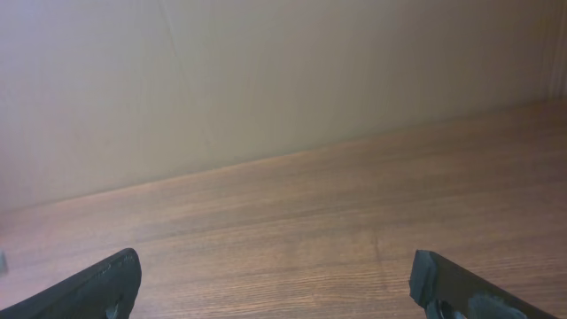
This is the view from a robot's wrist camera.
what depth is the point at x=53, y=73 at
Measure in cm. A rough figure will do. 60 cm.
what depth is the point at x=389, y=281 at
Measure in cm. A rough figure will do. 29 cm.
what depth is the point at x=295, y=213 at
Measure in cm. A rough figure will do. 43 cm.
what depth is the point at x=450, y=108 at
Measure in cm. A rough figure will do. 59 cm.
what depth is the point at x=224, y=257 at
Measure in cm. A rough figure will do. 39 cm.
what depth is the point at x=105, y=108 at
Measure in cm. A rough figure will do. 62 cm.
